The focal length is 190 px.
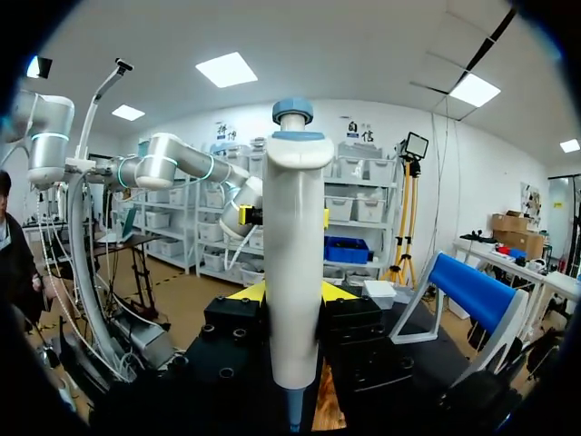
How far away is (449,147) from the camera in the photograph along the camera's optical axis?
6.653 feet

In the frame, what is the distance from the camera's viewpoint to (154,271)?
214.7cm

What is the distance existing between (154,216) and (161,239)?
1.333 feet

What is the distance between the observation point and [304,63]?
1.63 metres

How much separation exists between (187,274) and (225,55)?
2.78 metres

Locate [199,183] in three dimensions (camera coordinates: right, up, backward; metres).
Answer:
(-1.229, 0.366, -2.244)

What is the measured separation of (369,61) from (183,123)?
3.25 metres

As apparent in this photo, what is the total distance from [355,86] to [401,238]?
1899mm

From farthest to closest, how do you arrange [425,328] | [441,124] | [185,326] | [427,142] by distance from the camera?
[441,124] → [427,142] → [185,326] → [425,328]

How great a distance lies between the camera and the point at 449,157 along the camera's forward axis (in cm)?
203.9

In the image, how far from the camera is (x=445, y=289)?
0.905 feet

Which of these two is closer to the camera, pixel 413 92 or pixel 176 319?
pixel 176 319

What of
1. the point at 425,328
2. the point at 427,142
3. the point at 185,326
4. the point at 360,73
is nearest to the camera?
the point at 425,328

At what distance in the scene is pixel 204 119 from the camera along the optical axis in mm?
2808

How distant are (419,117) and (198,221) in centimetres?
343.2

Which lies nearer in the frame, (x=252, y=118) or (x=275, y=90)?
(x=275, y=90)

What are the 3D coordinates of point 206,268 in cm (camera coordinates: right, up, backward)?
(-120.2, -76.7, -234.9)

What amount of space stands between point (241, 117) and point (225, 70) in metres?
0.98

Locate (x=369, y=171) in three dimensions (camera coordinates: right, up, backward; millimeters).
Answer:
(774, 421, -1828)

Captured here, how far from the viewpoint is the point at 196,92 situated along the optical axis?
2153mm

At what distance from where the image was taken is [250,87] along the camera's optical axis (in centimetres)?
217.6

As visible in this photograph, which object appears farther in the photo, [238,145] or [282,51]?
[238,145]

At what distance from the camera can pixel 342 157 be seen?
1875 mm
